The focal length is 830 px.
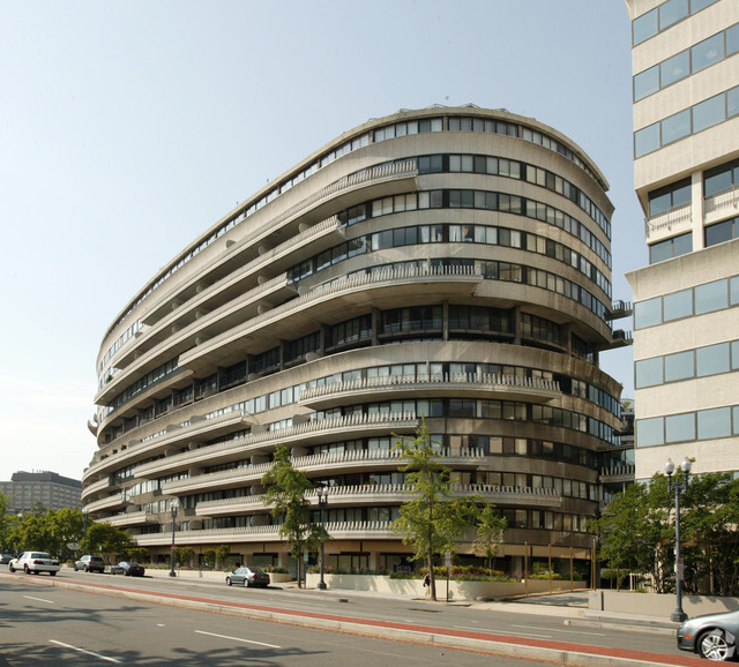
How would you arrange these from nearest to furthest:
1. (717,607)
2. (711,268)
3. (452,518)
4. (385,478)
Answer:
(717,607) < (711,268) < (452,518) < (385,478)

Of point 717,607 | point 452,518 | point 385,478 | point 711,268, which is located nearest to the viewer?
point 717,607

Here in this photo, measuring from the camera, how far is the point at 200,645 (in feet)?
60.1

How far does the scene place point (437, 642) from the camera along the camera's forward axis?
18450 millimetres

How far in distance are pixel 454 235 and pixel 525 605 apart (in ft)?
96.5

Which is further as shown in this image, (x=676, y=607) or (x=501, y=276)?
(x=501, y=276)

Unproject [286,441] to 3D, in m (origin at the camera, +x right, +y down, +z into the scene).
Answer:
(-6.57, 8.58, 65.97)

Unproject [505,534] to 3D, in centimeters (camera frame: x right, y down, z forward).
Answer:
(966, 1434, 5902)

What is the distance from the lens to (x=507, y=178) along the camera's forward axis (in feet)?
210

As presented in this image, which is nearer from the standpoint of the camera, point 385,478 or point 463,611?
point 463,611

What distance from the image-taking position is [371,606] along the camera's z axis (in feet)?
122

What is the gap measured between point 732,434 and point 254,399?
47555 mm

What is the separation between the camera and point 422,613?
110 ft

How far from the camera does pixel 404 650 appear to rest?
17717 millimetres

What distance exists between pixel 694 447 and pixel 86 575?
4821 centimetres

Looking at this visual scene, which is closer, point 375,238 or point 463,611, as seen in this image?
point 463,611

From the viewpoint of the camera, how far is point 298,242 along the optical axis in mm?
69305

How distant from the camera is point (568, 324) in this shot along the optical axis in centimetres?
6885

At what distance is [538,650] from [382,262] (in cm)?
4868

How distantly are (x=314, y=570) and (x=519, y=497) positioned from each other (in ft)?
50.7

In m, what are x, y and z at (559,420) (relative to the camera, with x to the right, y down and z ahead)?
(14.69, 6.74, 64.12)

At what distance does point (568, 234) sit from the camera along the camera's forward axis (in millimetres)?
67710

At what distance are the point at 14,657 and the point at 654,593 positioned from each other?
27160 mm
